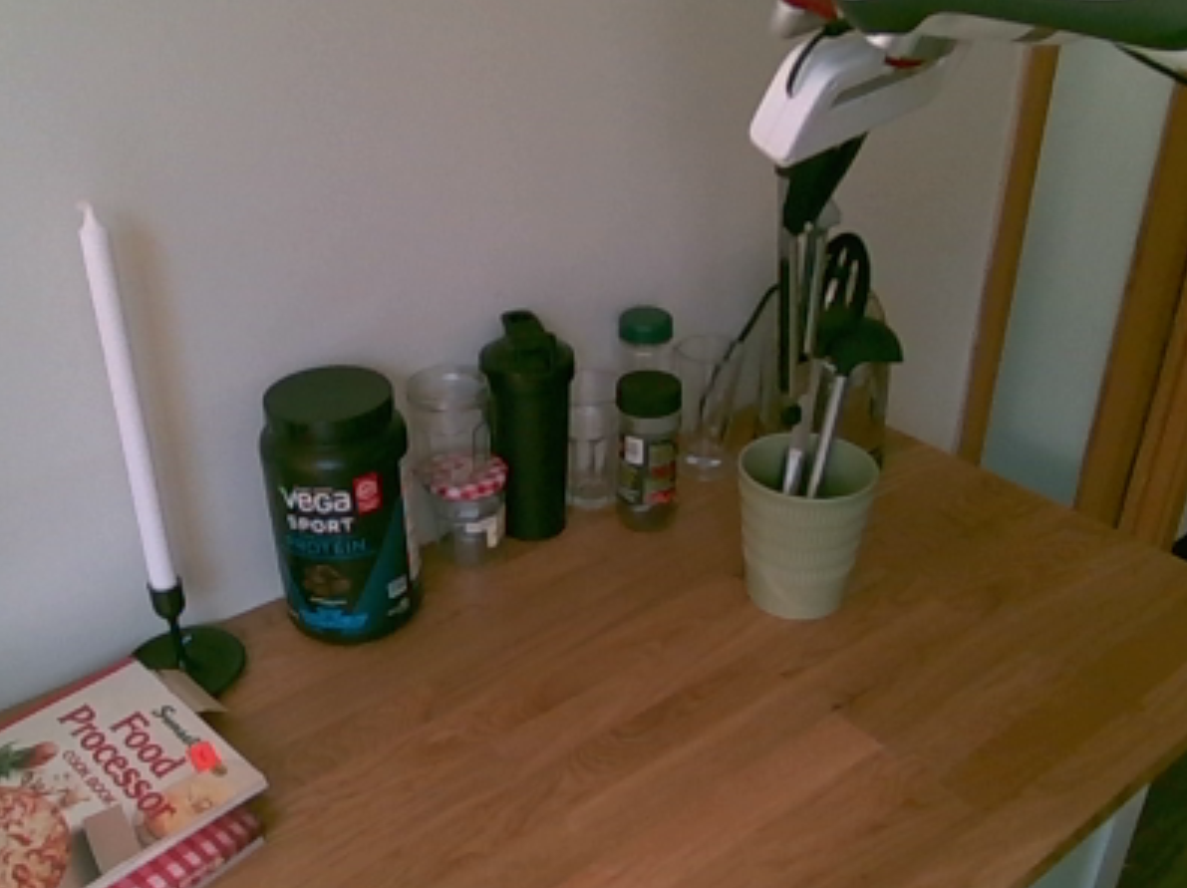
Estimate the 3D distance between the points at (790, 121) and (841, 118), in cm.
5.2
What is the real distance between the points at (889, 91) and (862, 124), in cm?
2.7
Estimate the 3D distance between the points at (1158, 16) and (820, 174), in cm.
37.7
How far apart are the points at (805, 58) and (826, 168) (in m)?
0.133
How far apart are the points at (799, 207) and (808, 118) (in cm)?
13.9
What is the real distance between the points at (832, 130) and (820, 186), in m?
0.077
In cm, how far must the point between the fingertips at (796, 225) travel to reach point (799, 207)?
2.6
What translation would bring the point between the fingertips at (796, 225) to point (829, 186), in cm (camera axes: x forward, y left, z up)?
-3.7, -1.6, 2.1
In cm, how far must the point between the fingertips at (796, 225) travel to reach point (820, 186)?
5.2
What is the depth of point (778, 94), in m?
0.768
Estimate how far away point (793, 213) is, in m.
0.909
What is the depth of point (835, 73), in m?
0.749
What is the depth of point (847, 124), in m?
0.812
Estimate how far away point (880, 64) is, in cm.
78.1
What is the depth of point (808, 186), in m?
0.882
